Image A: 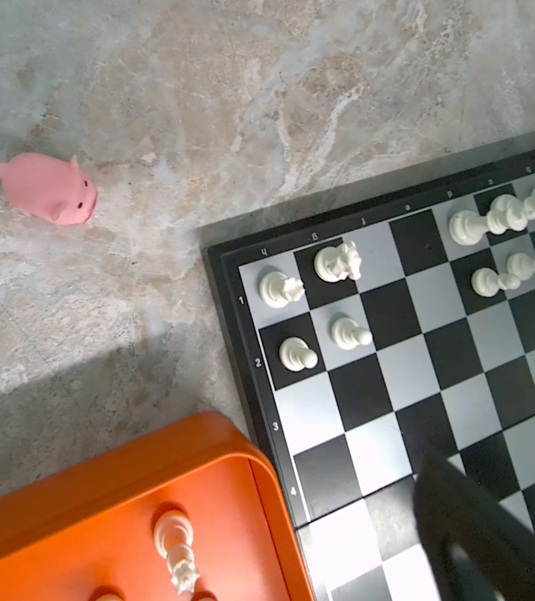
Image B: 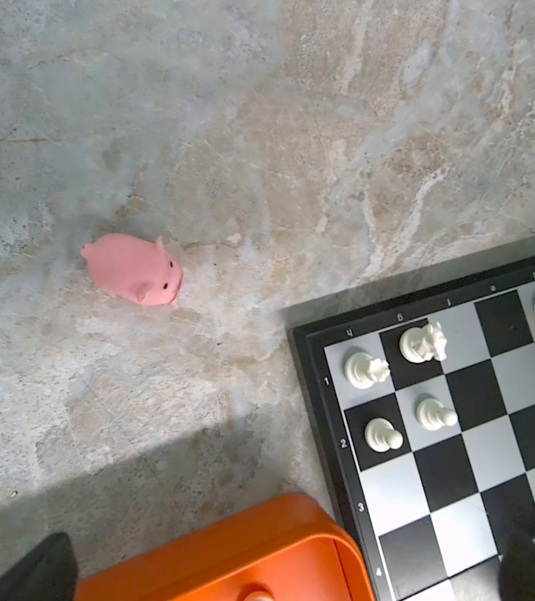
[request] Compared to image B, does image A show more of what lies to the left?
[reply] no
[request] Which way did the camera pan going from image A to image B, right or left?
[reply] left
